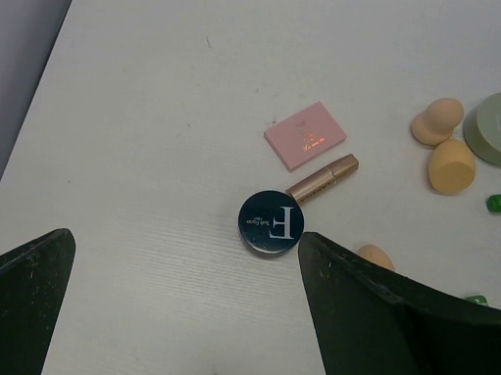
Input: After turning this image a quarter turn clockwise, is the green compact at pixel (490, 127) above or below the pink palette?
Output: Below.
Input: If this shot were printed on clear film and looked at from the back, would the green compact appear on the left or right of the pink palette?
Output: Left.
